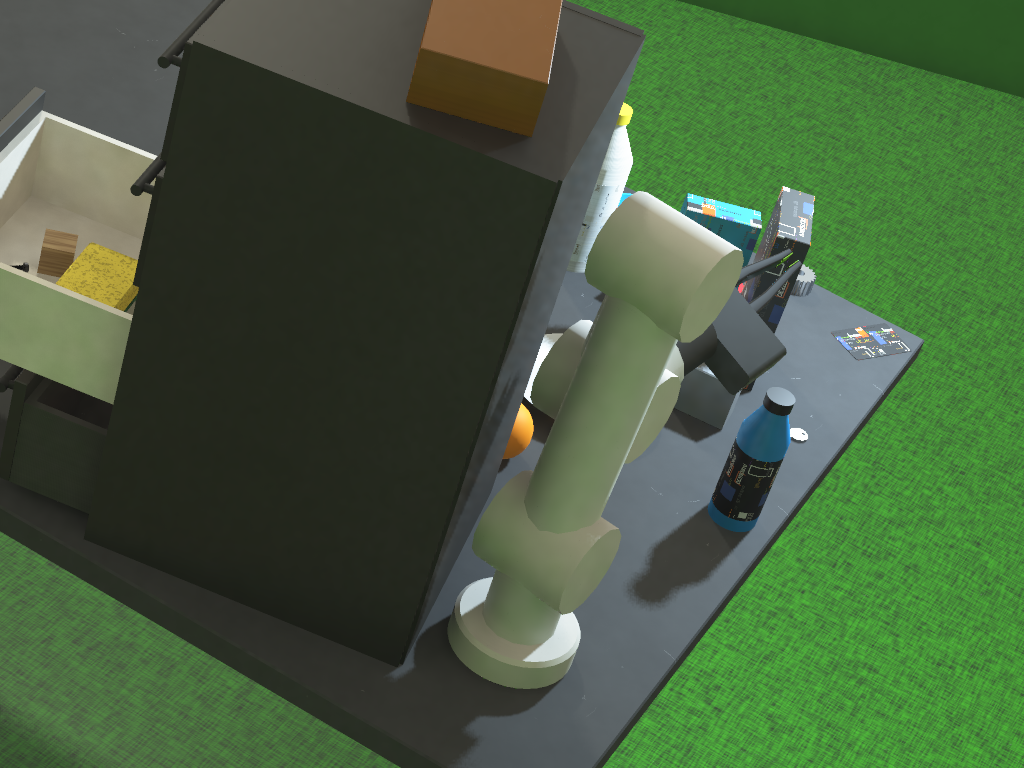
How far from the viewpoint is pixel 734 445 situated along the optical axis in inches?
102.50

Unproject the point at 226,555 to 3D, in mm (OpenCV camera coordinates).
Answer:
(-259, 156, 2333)

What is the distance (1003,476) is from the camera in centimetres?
450.2

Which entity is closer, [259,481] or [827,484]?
[259,481]

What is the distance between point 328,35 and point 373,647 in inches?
22.56

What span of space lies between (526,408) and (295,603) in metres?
0.462

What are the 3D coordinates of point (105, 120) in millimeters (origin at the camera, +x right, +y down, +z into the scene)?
(-465, -301, 2934)

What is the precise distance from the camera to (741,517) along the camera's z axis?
2629 mm

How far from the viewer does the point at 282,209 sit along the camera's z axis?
2.119 meters

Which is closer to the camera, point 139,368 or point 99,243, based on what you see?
point 139,368

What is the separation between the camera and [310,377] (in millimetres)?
2202

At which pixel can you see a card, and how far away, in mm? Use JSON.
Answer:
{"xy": [871, 341], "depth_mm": 2992}

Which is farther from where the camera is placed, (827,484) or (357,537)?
(827,484)

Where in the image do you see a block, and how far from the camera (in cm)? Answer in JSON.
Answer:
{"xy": [705, 397], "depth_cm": 276.0}

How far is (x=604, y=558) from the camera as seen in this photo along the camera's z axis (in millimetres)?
2331

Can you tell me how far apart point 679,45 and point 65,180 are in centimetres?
310.0

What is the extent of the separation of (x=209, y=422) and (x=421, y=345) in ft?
0.747

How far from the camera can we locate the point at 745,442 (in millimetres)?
2584

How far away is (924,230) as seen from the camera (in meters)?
5.108
